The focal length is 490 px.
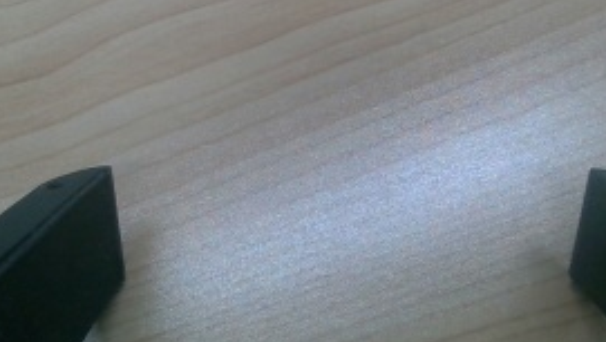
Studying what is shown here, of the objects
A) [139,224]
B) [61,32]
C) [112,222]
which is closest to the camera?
[112,222]

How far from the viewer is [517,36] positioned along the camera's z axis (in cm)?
12.7

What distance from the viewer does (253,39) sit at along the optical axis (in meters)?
0.126

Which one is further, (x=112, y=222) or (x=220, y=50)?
(x=220, y=50)

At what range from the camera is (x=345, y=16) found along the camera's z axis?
5.10 inches

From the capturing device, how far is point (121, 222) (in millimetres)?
105

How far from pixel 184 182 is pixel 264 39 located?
0.145 feet

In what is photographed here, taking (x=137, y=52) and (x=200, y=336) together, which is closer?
(x=200, y=336)

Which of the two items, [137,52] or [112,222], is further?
[137,52]

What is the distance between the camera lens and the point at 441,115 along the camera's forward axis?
0.117m

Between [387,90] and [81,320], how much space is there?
0.272 feet

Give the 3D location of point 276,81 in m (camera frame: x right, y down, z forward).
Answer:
(-0.007, -0.022, 0.121)

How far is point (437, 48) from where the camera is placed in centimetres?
12.5

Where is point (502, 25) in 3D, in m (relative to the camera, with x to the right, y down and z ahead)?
(0.053, -0.039, 0.129)

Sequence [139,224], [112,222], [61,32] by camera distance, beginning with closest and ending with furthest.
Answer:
[112,222]
[139,224]
[61,32]

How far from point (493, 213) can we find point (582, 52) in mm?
54

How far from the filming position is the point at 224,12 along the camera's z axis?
0.130 meters

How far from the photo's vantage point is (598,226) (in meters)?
0.079

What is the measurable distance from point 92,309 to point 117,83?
0.063 metres

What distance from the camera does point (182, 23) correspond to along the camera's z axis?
0.421 ft

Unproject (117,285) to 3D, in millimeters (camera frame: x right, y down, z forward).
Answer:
(-37, 23, 98)

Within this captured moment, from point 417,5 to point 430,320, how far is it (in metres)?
0.083

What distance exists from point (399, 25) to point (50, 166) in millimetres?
93
